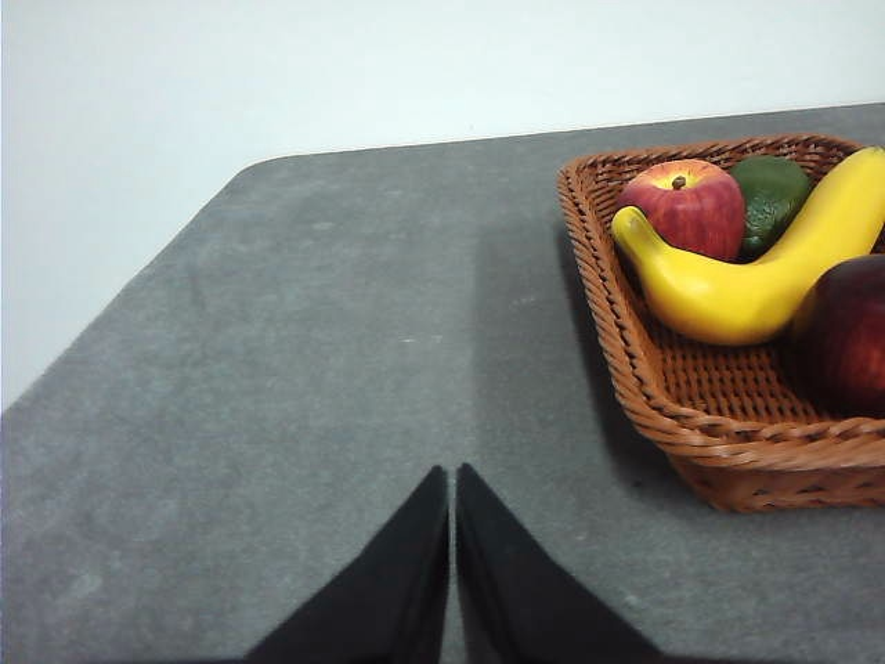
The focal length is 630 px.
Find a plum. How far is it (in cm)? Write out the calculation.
Location: (846, 334)
Edge pixels: (837, 264), (837, 410)
Size in the image = 410 - 264 = 146 px
Real size ~ 6.3 cm
Distance = focal length * real size / size in the image = 630 * 6.3 / 146 = 27.2 cm
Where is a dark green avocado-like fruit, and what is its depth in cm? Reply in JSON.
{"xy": [770, 198], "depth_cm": 36.2}
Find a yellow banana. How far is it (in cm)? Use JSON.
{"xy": [754, 270], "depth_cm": 30.0}
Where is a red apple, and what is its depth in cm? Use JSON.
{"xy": [685, 206], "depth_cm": 32.5}
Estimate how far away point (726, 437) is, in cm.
20.1
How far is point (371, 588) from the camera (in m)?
0.080
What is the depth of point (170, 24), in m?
0.636
